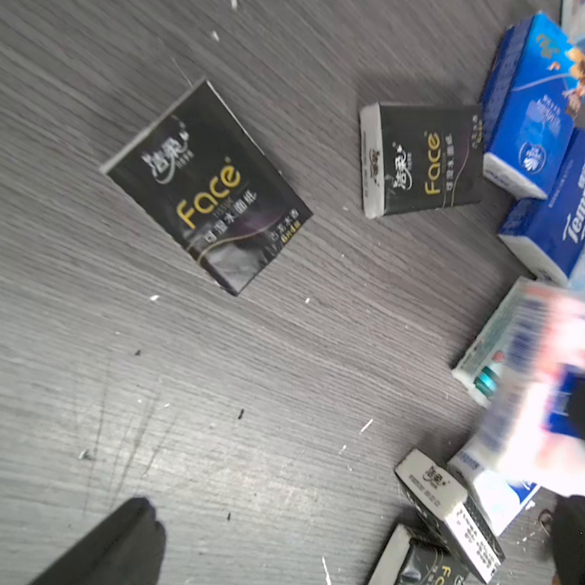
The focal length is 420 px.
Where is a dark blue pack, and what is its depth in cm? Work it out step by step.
Position in the image: (533, 106)
Opposite edges: (483, 90), (574, 121)
Span in the image = sqrt((574 - 483)^2 + (121 - 90)^2) = 96 px
True span ≈ 5.2 cm
Depth = focal length * true span / span in the image = 420 * 5.2 / 96 = 22.8 cm
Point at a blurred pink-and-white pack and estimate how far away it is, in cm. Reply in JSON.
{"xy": [575, 345], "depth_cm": 16.0}
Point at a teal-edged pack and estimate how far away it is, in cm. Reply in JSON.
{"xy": [491, 340], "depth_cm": 25.4}
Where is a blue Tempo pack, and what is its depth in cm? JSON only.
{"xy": [560, 210], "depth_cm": 24.2}
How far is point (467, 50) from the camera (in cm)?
22.7
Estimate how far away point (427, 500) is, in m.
0.226
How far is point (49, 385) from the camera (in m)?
0.159
